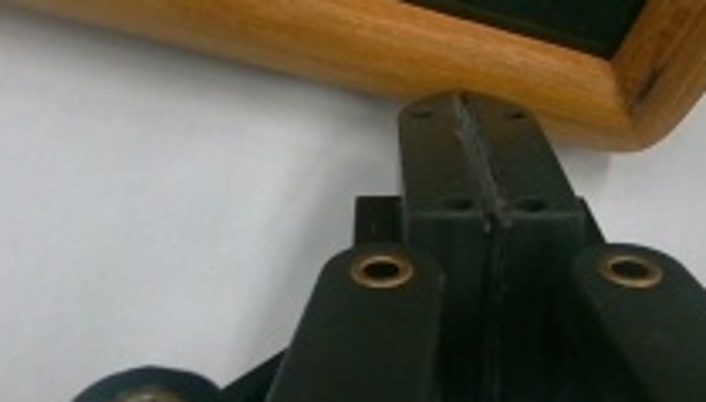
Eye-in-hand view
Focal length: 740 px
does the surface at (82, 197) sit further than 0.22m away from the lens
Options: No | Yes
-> No
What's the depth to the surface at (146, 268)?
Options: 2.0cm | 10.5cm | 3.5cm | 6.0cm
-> 10.5cm
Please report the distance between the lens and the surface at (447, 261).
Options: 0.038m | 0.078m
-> 0.078m
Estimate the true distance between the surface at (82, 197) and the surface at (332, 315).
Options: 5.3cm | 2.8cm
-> 5.3cm
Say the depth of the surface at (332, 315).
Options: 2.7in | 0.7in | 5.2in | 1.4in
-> 2.7in
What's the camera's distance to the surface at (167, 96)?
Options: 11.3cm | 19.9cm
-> 11.3cm
